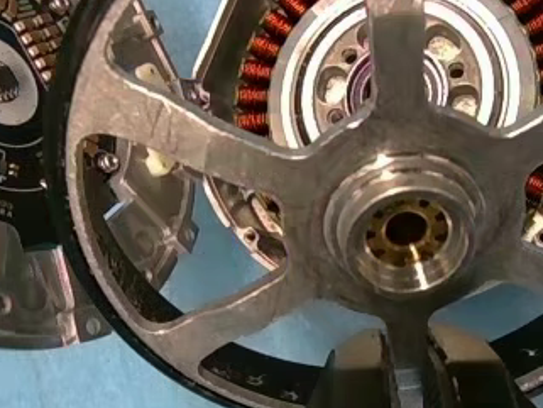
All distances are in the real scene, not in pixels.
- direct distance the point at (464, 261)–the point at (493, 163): 1.4 cm
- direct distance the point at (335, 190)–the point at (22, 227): 5.9 cm
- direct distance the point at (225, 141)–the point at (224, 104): 7.7 cm
